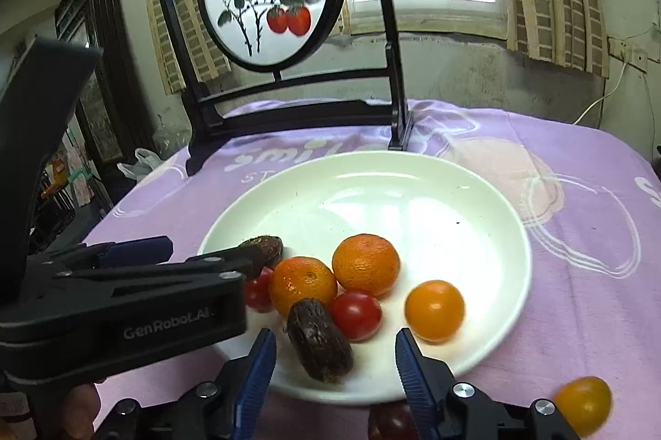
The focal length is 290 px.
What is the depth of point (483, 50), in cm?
63.5
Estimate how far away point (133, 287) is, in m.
0.07
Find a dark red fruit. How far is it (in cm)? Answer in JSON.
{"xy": [393, 436], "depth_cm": 11.4}
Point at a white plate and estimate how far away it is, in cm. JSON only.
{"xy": [453, 229], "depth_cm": 22.9}
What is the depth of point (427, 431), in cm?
7.0
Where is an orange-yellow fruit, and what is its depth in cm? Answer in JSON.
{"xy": [364, 261], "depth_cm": 17.6}
